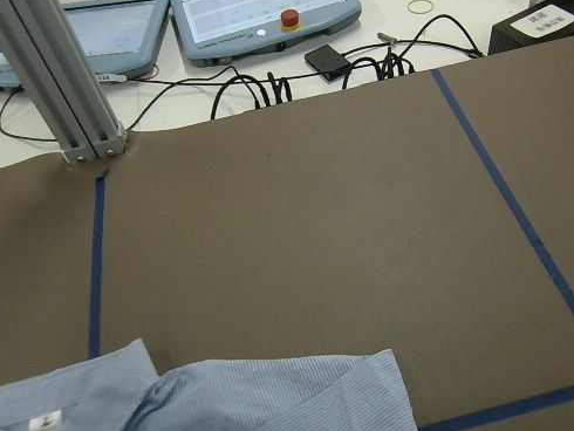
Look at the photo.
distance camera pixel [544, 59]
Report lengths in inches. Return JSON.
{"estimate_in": 24.9}
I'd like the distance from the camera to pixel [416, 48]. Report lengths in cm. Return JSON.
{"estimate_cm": 85.2}
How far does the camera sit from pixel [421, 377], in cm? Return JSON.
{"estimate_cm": 41.1}
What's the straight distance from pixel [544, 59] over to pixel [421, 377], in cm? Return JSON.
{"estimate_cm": 43.0}
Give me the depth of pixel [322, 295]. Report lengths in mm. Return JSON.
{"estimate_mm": 470}
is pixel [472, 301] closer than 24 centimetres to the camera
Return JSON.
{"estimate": false}
